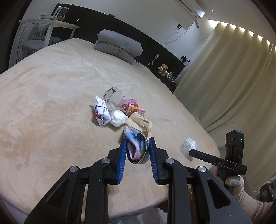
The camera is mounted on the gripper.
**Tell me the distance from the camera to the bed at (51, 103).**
approx. 20.5 cm

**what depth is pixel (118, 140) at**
approx. 26.7 cm

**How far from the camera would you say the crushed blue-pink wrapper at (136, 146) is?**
approx. 11.1 cm

